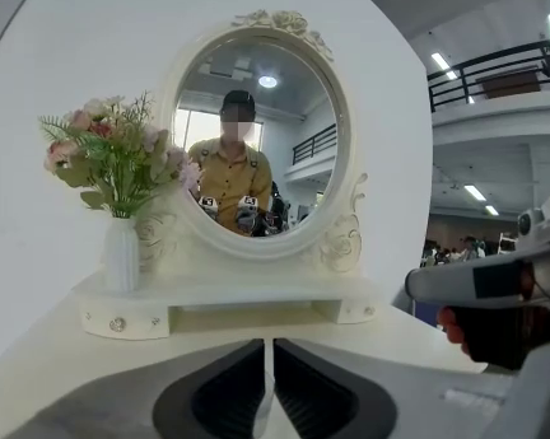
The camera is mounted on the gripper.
- Next, the distance between point 194,96 and point 181,194. [cm]
- 23.6 centimetres
- How do point 218,129 and point 409,286 compare, which is closer to the camera?
- point 409,286
- Say the depth of point 271,85. [cm]
- 46.4 centimetres
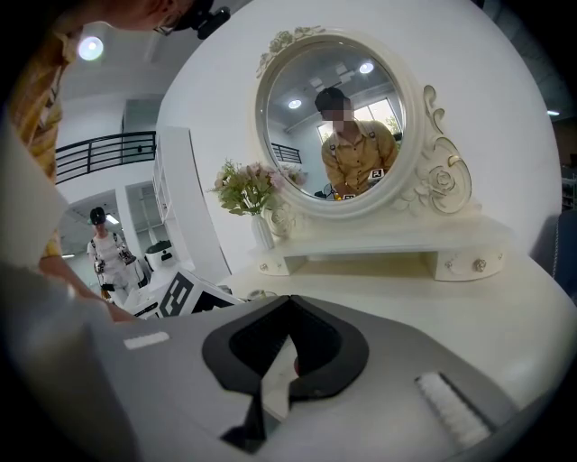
- Next, the distance between point 223,226 and point 207,122. [cm]
- 71.2 centimetres
- How do point 223,226 and point 274,114 compare, which is closer to the camera?
- point 274,114
- Say the depth of point 363,119. [cm]
- 27.5 centimetres
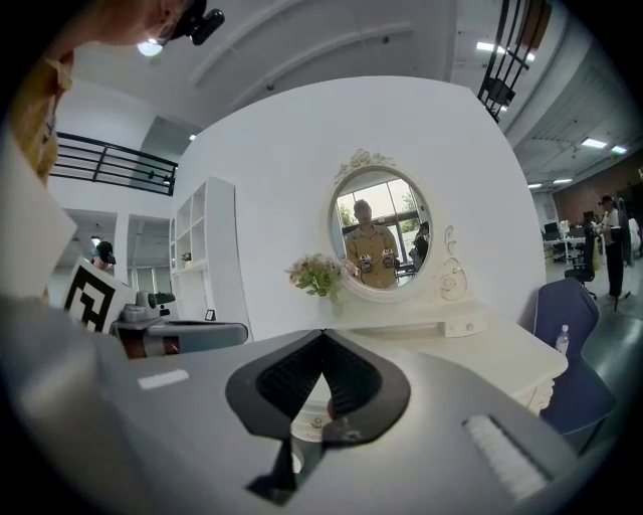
- Next, the distance between point 425,151 and point 453,178. [cm]
- 17.7 centimetres
- How do point 229,309 and point 425,151 compare, which is closer to the camera?
- point 425,151
- Say the depth of point 305,198. [cm]
- 78.4 centimetres
